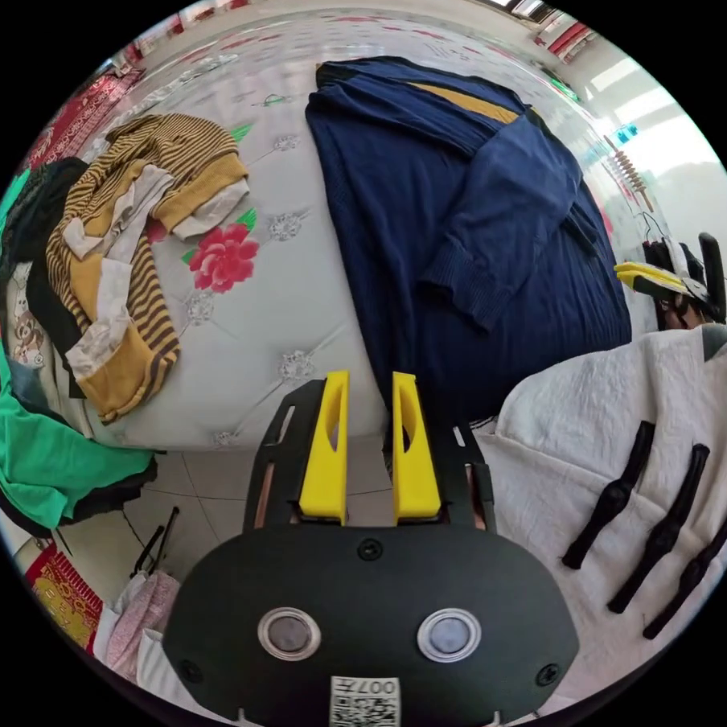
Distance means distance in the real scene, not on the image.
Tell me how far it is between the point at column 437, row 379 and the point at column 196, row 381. 8.5 inches
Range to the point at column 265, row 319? 6.9 inches
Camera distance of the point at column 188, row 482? 33.5 inches
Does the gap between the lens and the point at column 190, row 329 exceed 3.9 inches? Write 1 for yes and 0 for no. 1
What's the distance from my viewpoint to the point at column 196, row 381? 6.7 inches
